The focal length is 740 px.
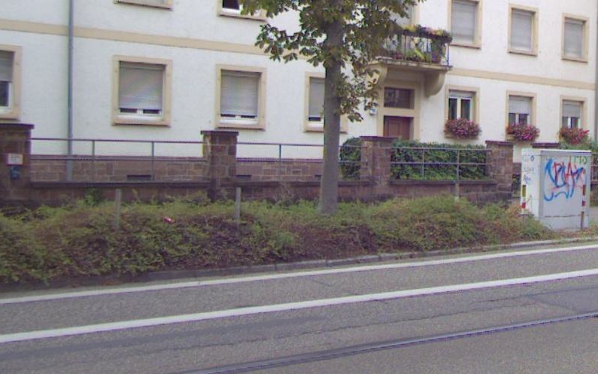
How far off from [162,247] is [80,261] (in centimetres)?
95

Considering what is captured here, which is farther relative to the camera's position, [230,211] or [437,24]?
[437,24]

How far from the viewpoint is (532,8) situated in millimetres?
25984

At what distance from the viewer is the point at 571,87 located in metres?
27.2

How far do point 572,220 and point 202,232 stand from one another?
293 inches

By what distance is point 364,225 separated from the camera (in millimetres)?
10830

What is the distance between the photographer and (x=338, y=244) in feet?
33.9

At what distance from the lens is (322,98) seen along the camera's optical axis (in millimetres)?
10994

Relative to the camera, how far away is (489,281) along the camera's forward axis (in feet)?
26.0

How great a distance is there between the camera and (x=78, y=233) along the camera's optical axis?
8.97m

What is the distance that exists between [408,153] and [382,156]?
1223mm

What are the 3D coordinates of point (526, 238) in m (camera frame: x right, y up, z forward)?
(3.78, -0.84, 12.00)

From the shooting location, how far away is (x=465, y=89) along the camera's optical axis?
984 inches

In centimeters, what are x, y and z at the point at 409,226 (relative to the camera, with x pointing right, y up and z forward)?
(168, -58, 1108)

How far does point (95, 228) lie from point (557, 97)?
2181cm

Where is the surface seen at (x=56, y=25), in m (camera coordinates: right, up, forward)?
(-5.84, 3.81, 18.84)

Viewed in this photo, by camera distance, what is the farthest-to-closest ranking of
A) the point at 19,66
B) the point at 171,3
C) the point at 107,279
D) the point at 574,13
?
1. the point at 574,13
2. the point at 171,3
3. the point at 19,66
4. the point at 107,279

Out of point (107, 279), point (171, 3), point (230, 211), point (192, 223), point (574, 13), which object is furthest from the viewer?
point (574, 13)

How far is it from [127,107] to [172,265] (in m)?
11.6

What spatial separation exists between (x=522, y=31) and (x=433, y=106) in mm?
4991

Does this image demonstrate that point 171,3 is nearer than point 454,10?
Yes

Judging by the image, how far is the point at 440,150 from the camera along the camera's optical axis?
58.0 ft
